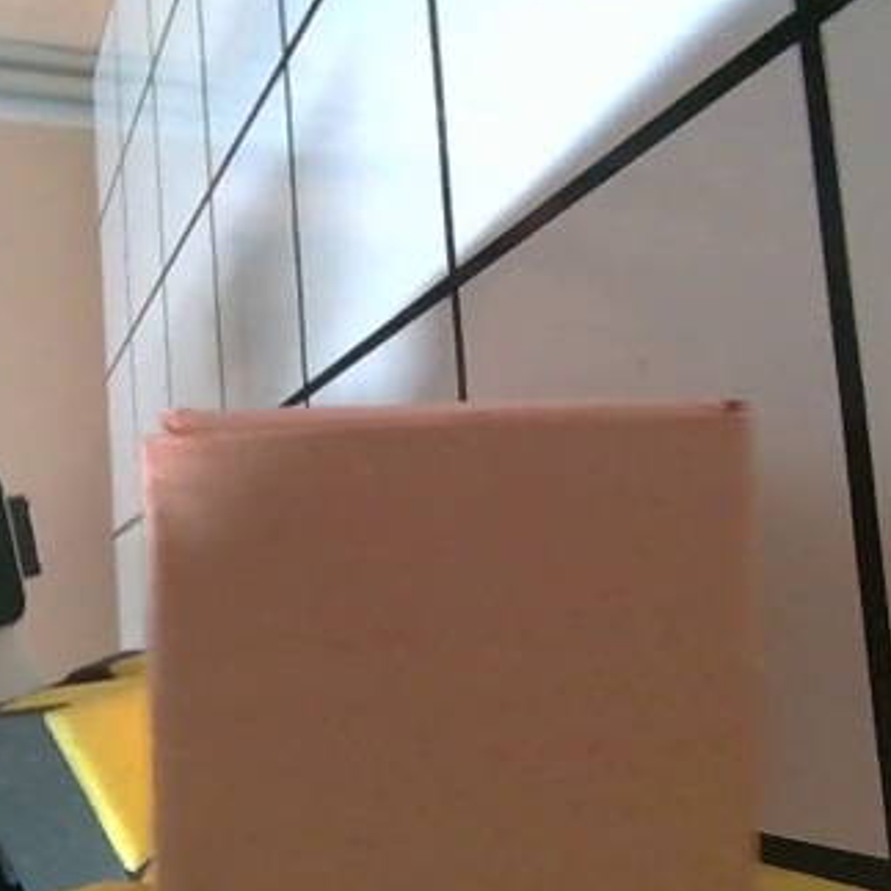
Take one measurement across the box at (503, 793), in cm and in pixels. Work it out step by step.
Actual span ~ 4.3 cm
Opposite edges: (155, 799), (756, 790)
Span in the image = sqrt((756 - 155)**2 + (799 - 790)**2) = 601 px
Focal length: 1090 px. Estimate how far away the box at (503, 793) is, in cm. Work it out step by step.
Depth = focal length * actual span / span in the image = 1090 * 4.3 / 601 = 7.8 cm
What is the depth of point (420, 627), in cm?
7.7
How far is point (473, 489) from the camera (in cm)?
7.7
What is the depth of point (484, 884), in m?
0.078
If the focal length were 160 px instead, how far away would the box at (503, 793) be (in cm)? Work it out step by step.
Depth = focal length * actual span / span in the image = 160 * 4.3 / 601 = 1.1 cm
